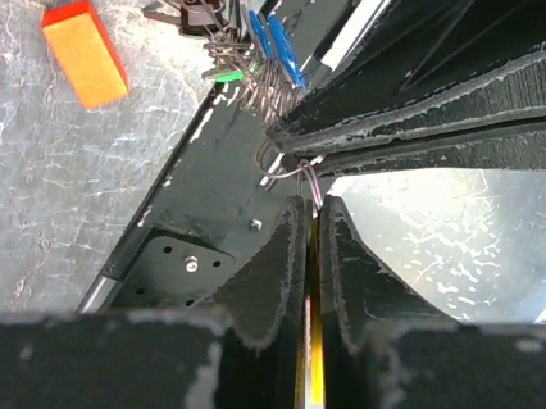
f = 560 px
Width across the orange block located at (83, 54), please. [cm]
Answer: 2.8 centimetres
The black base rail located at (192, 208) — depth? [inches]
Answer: 15.1 inches
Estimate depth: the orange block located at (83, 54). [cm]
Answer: 28.5 centimetres
